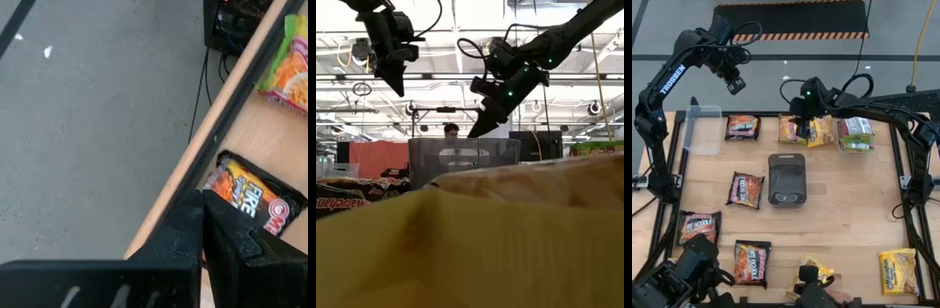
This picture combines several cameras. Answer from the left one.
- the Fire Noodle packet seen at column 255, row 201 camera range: 1.0 ft
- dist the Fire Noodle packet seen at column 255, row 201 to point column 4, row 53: 4.9 ft
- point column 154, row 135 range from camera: 4.0 ft
